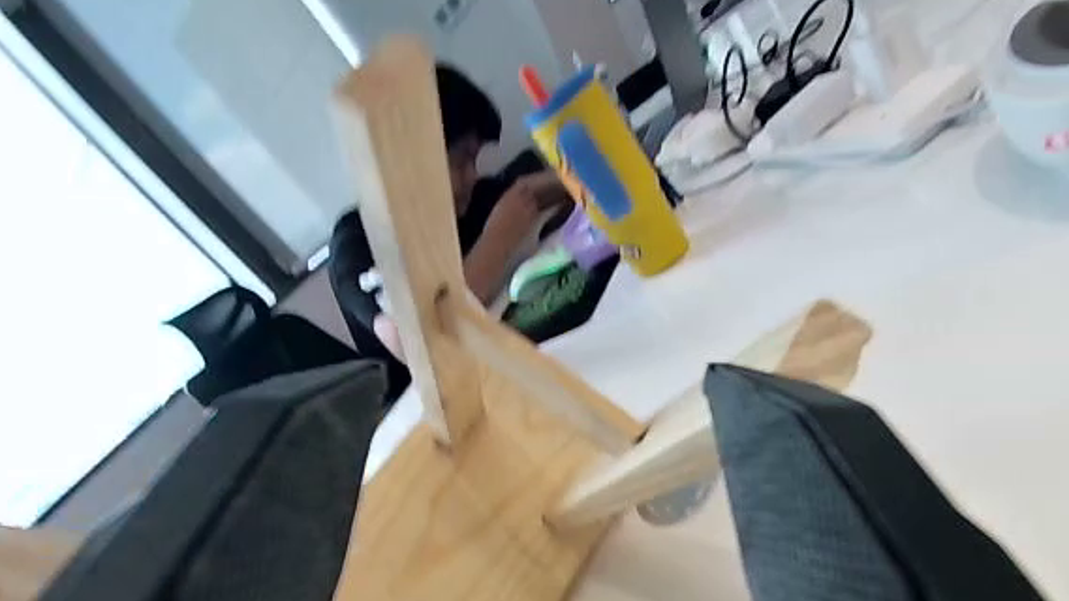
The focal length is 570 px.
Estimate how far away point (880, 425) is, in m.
0.070
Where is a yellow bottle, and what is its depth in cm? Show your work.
Pixel: (583, 136)
Endpoints: (556, 93), (667, 267)
Span in pixels = √((667 - 556)² + (267 - 93)²) = 206 px
Physical span ≈ 20.8 cm
Depth = focal length · physical span / span in pixels = 570 · 20.8 / 206 = 57.6 cm
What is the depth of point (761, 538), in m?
0.080
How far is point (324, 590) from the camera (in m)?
0.081
